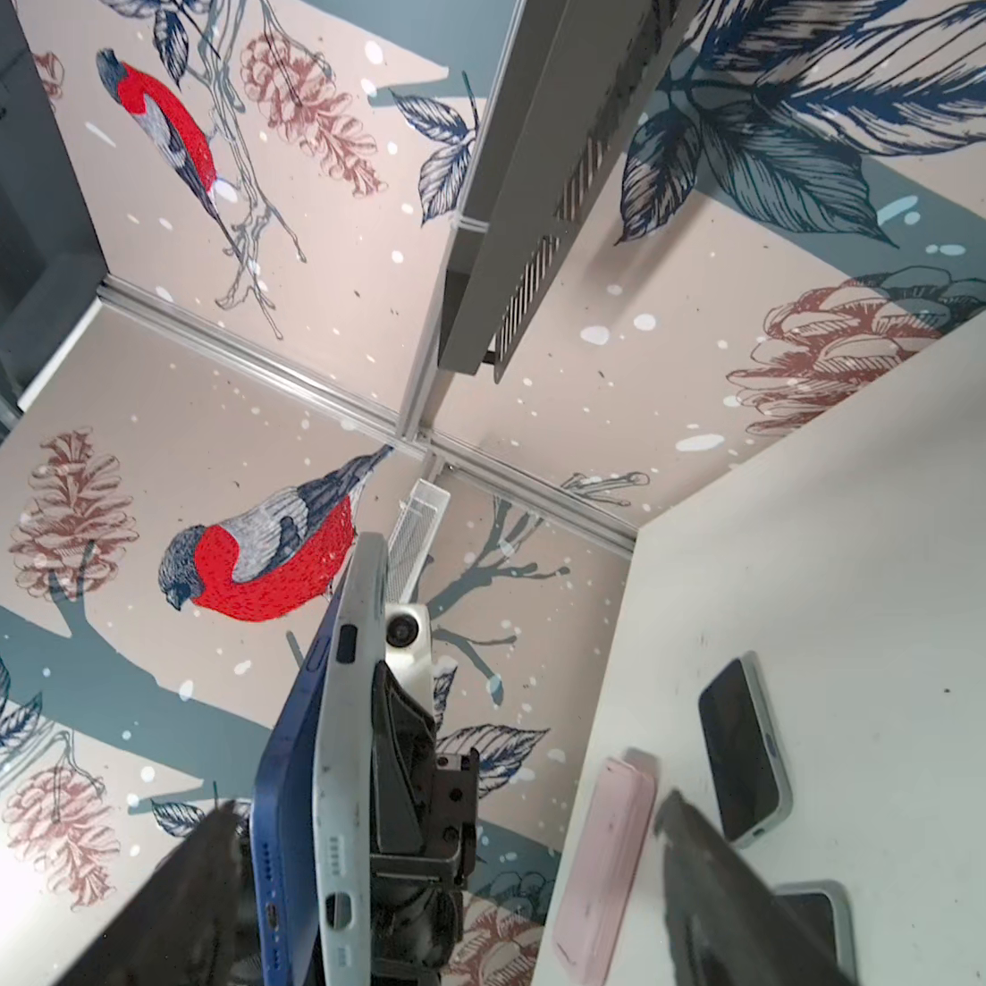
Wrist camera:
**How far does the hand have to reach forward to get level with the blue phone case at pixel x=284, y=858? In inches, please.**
1.0in along the approach axis.

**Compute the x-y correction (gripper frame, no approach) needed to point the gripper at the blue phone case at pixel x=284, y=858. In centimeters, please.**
The gripper should go 3.8cm to the left and 4.2cm down.

